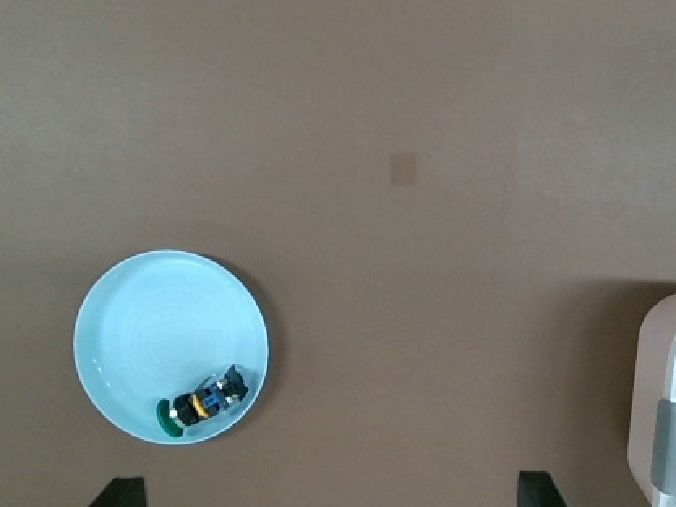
| farther from viewpoint the spot at x=141, y=303 vs the spot at x=652, y=438 | the spot at x=141, y=303 |
| est. distance the spot at x=624, y=28 to the spot at x=355, y=253 | 31.9 cm |
| the spot at x=355, y=253 distance from lens | 59.0 cm |
| depth of the spot at x=624, y=28 | 55.0 cm |
